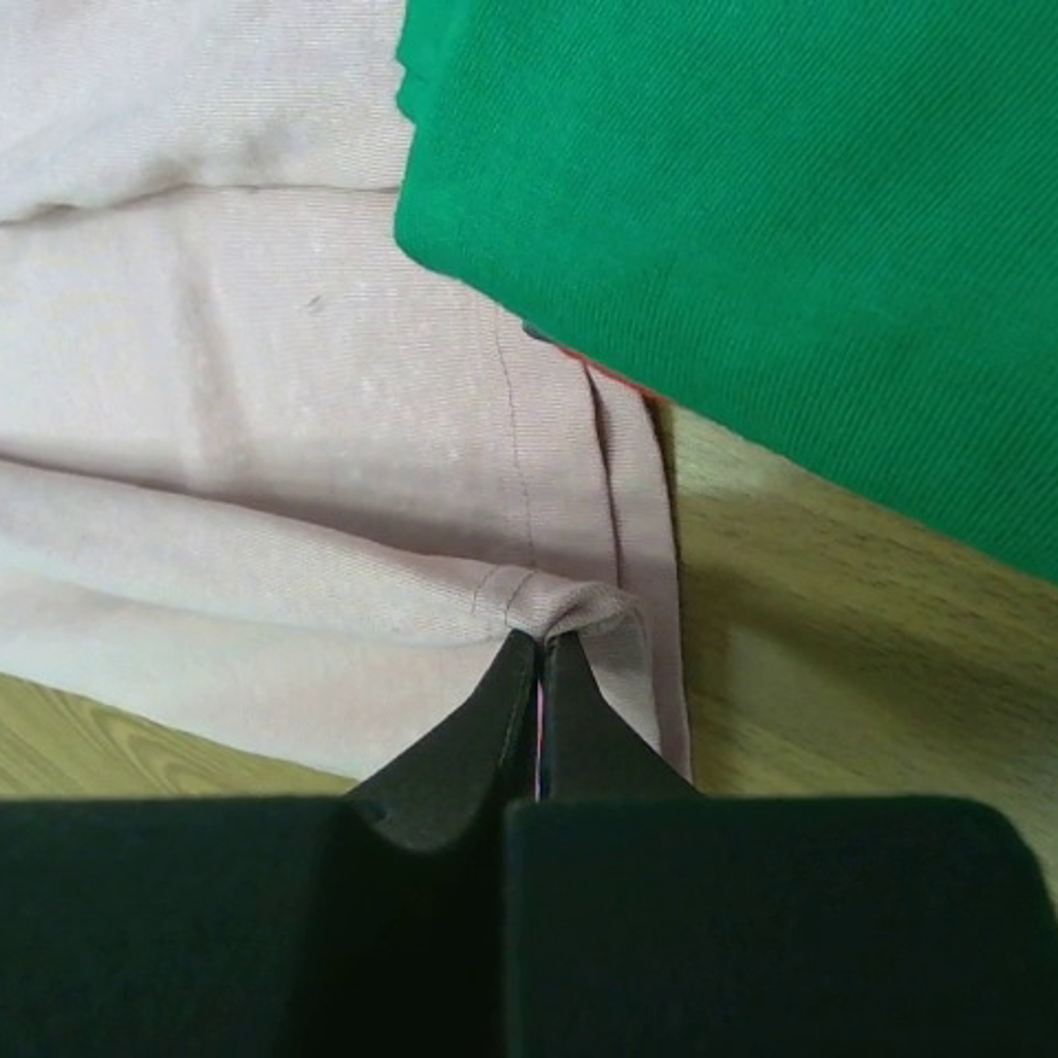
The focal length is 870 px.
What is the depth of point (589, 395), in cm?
16.2
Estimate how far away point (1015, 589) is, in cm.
13.7
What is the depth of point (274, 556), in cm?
19.9
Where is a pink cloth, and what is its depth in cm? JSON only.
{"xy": [247, 486], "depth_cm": 22.3}
